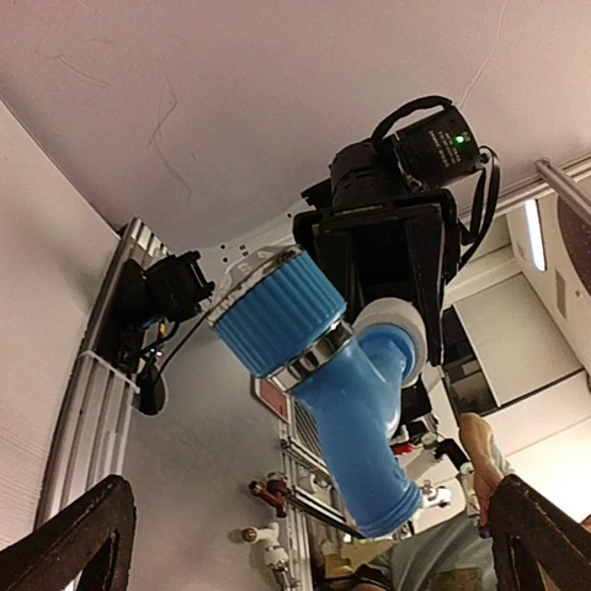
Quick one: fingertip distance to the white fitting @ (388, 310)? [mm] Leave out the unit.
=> 105
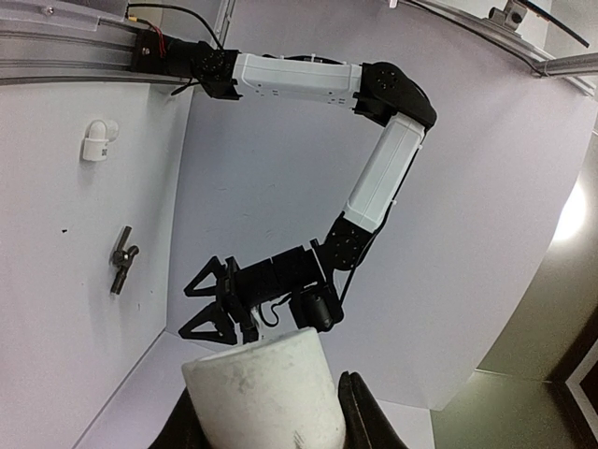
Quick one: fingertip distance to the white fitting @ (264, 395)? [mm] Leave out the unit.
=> 30
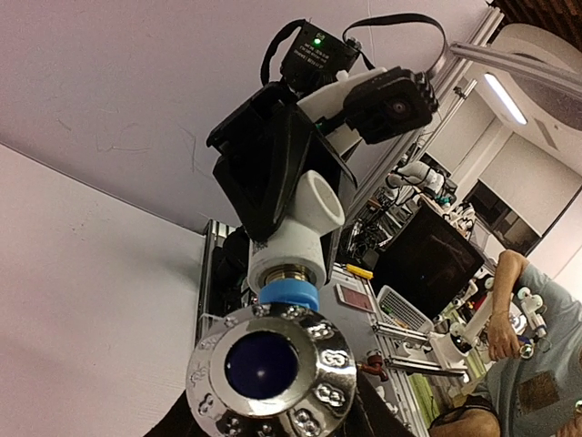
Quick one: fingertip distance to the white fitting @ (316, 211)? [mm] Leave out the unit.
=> 78
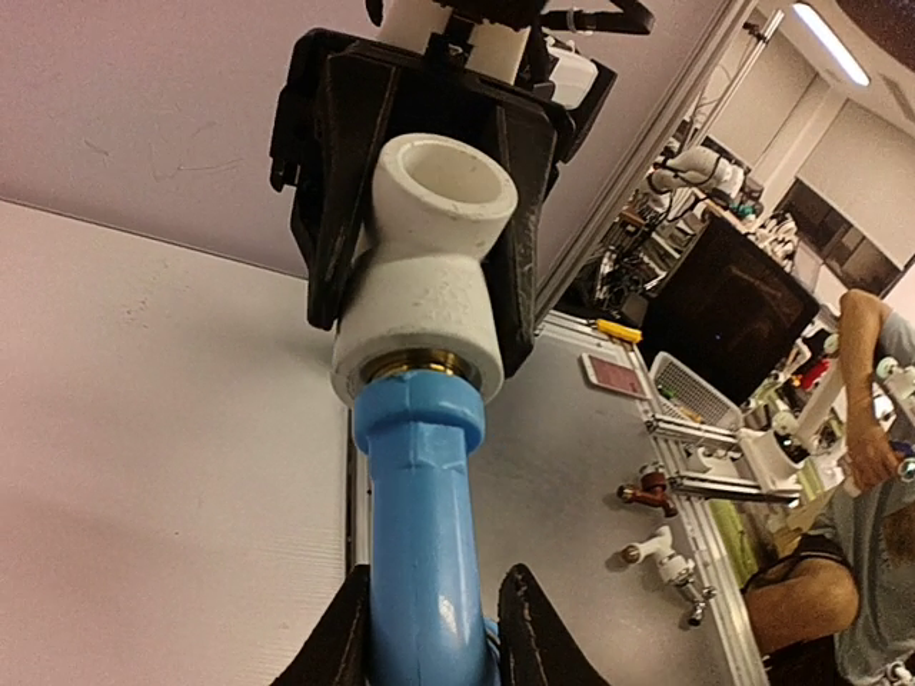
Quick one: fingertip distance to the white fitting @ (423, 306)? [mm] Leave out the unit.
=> 57
